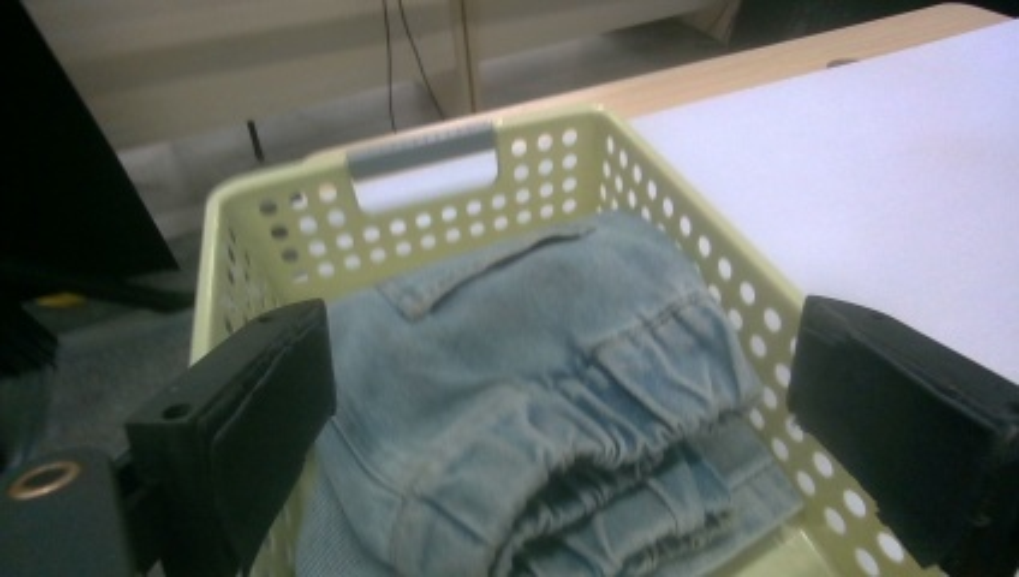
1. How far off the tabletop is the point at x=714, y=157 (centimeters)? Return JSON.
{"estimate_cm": 0.0}
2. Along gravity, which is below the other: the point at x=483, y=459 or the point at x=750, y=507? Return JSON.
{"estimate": "point at x=750, y=507"}
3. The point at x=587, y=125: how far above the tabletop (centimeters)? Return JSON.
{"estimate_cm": 7.4}
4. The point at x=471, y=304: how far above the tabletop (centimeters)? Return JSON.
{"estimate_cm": 6.3}
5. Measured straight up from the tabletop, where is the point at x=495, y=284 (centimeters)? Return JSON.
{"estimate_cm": 6.6}
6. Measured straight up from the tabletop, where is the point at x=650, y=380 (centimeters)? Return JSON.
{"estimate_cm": 6.5}
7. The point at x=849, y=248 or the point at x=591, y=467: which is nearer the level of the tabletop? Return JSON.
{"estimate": "point at x=849, y=248"}
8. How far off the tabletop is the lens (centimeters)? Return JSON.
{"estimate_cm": 22.7}
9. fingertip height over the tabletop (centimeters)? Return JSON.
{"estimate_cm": 13.8}
